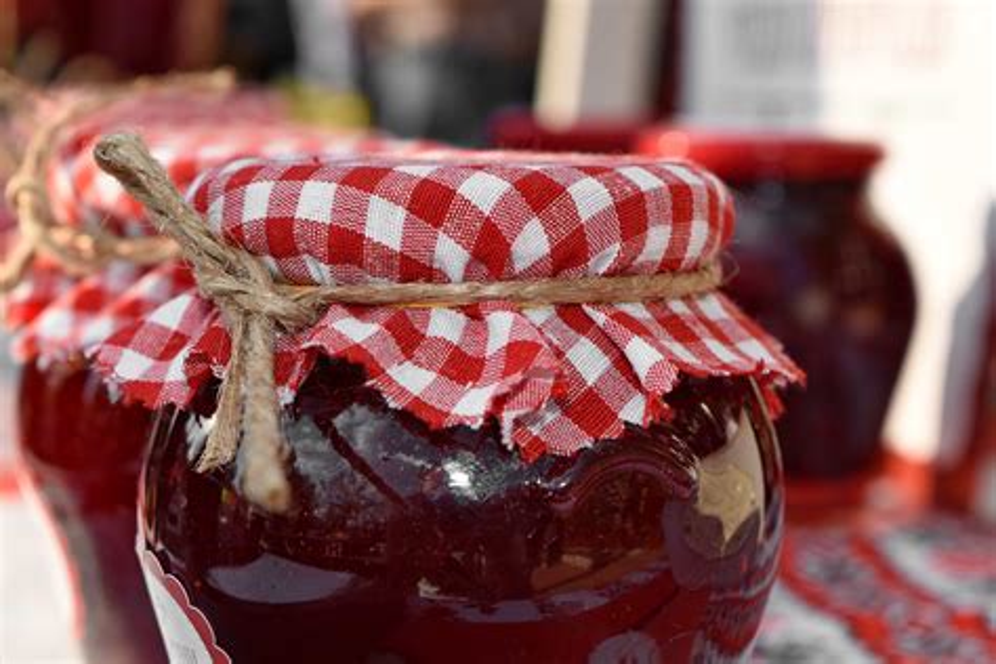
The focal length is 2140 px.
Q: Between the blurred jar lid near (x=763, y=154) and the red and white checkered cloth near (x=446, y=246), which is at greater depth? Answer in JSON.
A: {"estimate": "blurred jar lid"}
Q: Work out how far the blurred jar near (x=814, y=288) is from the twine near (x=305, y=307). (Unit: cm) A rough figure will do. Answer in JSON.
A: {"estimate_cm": 23}
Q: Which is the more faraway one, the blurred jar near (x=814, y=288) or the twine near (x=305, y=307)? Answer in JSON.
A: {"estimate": "blurred jar"}
